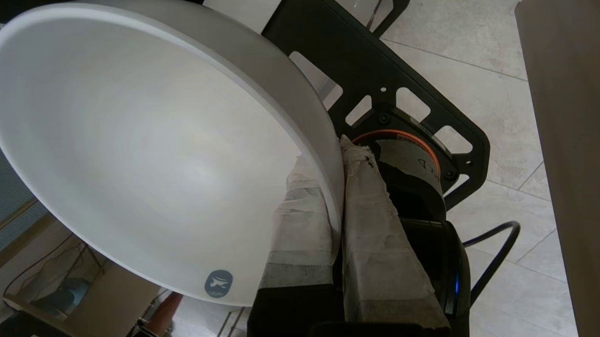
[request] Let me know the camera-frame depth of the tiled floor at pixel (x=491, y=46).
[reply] approximately 781 millimeters
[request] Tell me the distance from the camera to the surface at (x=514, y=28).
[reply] approximately 739 millimeters
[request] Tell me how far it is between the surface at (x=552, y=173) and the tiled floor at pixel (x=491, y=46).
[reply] approximately 578 millimeters
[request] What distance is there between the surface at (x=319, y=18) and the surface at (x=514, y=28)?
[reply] approximately 700 millimeters
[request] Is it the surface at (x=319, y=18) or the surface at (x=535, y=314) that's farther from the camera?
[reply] the surface at (x=535, y=314)
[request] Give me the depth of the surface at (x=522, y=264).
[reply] approximately 1179 millimeters
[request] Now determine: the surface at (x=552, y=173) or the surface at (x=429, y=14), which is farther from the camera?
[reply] the surface at (x=429, y=14)
